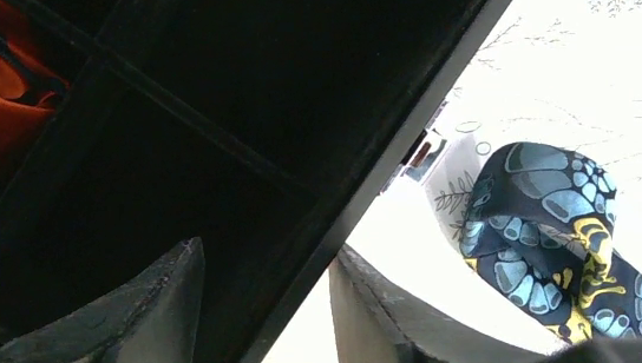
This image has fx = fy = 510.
- camera to the point at (143, 305) distance pls
a: 90 millimetres b: 44 millimetres
- a
- distance from camera to the point at (521, 266)?
a: 394 millimetres b: 220 millimetres c: 123 millimetres d: 69 millimetres
- b
- Of the point at (418, 229) and the point at (411, 138), which sits deeper in the scene?
a: the point at (411, 138) b: the point at (418, 229)
- b
- Please identify which of the point at (115, 151) and the point at (287, 274) is nearest the camera.
a: the point at (115, 151) b: the point at (287, 274)
- b
- What's the z-distance of the point at (264, 35) from the camera?
a: 160 millimetres b: 235 millimetres c: 343 millimetres d: 110 millimetres
- a
- Q: distance between the point at (287, 274) and the point at (418, 229)?
a: 21 millimetres b: 60 millimetres c: 101 millimetres d: 36 millimetres
- c
